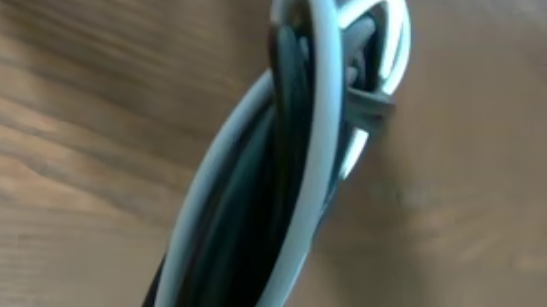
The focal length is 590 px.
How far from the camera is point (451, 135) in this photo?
538mm

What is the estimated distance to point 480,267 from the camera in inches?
23.70

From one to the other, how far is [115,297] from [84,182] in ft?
0.220

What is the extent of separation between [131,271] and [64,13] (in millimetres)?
139

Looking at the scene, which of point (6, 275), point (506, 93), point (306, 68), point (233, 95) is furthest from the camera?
point (506, 93)

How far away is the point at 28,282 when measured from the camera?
27.1 cm

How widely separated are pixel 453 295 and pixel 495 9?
0.255 m

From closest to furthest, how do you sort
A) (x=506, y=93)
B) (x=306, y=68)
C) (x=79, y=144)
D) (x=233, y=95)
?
(x=306, y=68) → (x=79, y=144) → (x=233, y=95) → (x=506, y=93)

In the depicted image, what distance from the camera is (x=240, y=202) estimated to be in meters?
0.090

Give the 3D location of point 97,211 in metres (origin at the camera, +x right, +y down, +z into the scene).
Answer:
(-0.092, 0.030, 0.297)

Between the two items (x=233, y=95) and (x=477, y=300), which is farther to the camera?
(x=477, y=300)

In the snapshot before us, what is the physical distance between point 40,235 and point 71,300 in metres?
0.040

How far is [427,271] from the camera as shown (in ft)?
1.750

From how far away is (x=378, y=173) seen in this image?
46.9 centimetres

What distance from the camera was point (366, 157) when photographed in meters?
0.456

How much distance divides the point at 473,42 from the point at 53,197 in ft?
1.311

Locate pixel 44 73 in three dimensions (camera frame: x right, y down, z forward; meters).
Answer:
(-0.108, -0.039, 0.271)

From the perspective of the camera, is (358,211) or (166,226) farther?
(358,211)

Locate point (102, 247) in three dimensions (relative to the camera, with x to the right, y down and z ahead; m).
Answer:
(-0.090, 0.050, 0.301)

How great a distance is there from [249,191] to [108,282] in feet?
0.779

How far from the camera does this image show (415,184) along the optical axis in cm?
50.5

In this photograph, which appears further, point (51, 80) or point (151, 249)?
point (151, 249)

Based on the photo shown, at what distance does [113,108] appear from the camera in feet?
0.984
